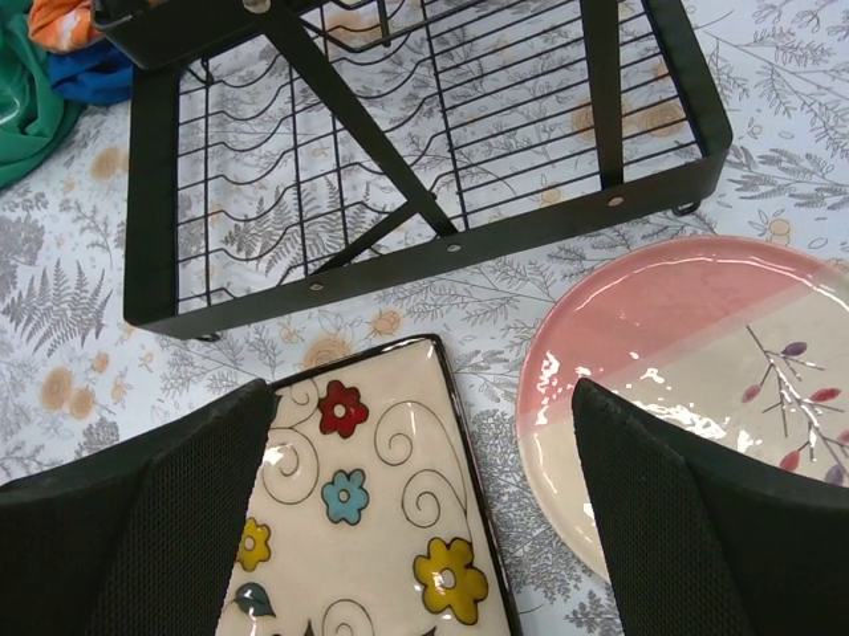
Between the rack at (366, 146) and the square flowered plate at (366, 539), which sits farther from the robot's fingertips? The square flowered plate.
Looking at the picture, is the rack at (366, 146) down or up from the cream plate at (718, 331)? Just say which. Up.
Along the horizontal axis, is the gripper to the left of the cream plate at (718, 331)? Yes.
